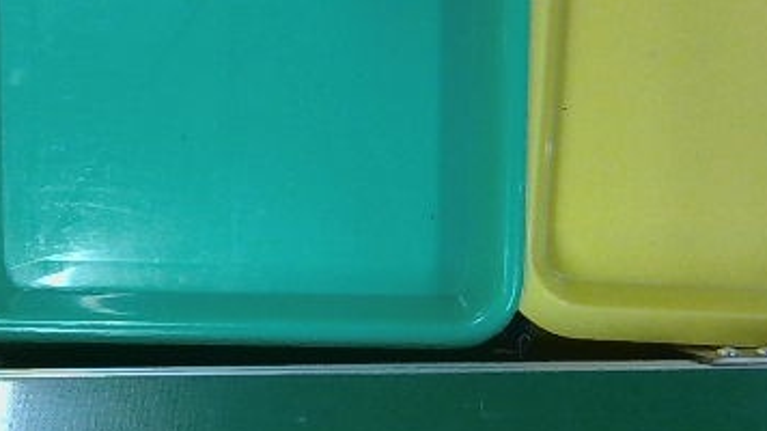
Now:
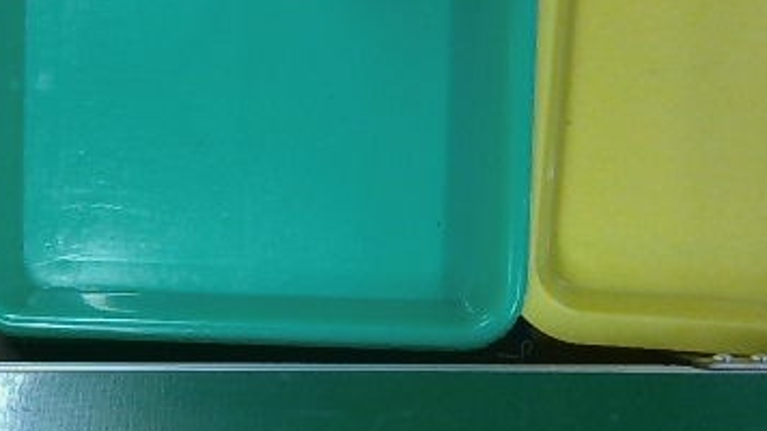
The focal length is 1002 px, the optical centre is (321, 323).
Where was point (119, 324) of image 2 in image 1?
[103, 326]
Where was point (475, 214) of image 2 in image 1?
[469, 205]
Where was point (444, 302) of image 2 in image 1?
[439, 297]
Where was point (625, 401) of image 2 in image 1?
[627, 400]
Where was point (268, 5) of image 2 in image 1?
out of view
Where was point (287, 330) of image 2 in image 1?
[277, 330]
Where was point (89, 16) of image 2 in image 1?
[65, 7]
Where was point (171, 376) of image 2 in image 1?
[156, 381]
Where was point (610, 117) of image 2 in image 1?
[608, 102]
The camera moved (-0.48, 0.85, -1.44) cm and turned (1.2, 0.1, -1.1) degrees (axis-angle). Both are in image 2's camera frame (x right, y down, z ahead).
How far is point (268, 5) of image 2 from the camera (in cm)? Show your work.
Match in image 1: out of view, so can't triangulate
Depth ≈ 45.5 cm
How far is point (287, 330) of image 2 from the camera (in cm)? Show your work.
Match in image 1: (277, 330)
Lens distortion: small
Without the rotation = (277, 330) rotated by (-1.2, -0.1, 1.1) degrees = (275, 350)
Parallax in y = 350 - 330 = 20 px
Pixels from centre = 350 - 323 = 27 px
Depth = (focal length · move down - pixels from centre · move ahead) / parallax = (1002 · 0.85 - 27 · (-1.44)) / 20 = (851.7 - (-38.88)) / 20 = 890.58 / 20 = 44.5 cm
